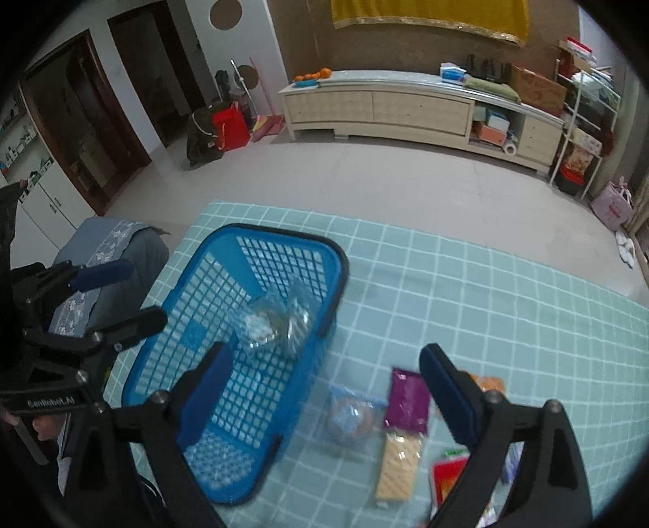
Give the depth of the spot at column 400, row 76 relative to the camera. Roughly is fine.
In this image, the depth of the spot at column 400, row 76 is roughly 101 centimetres.

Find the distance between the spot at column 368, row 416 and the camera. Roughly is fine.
From the lens, the spot at column 368, row 416 is about 24 centimetres away.

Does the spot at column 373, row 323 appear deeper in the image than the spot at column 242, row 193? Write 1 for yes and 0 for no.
0

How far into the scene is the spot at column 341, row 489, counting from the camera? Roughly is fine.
The distance from the camera to the spot at column 341, row 489 is 21 centimetres.

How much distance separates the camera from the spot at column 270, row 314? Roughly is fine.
The distance from the camera to the spot at column 270, row 314 is 30 centimetres.

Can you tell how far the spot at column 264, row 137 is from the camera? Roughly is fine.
In this image, the depth of the spot at column 264, row 137 is roughly 163 centimetres.

